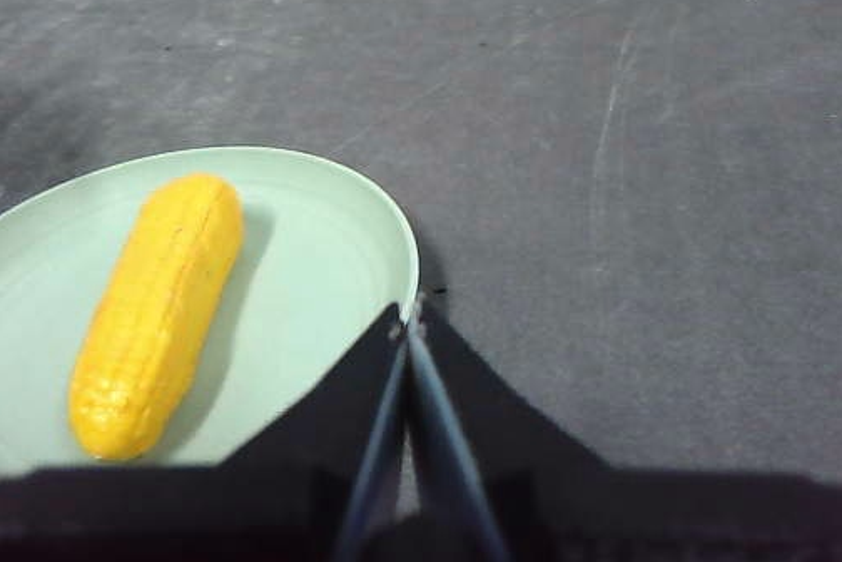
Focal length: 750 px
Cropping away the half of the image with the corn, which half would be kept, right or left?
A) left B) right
B
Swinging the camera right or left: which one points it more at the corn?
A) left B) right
A
